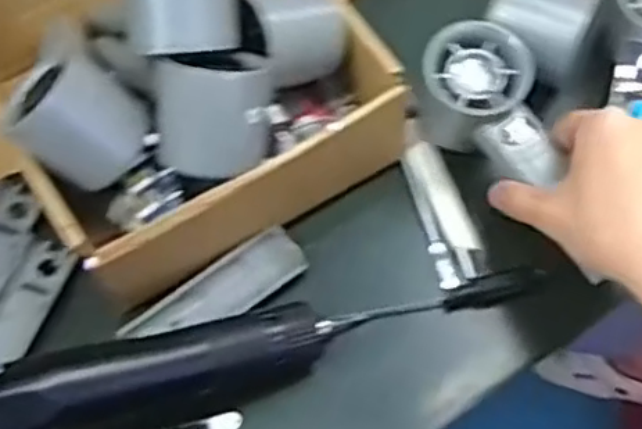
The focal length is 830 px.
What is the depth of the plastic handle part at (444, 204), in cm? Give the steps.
Edges: (419, 138), (466, 282)
Real span ≈ 9.0 cm
Apparent span = √((466 - 419)² + (282 - 138)²) = 151 px
Depth = focal length · real span / apparent span = 830 · 9.0 / 151 = 49.5 cm
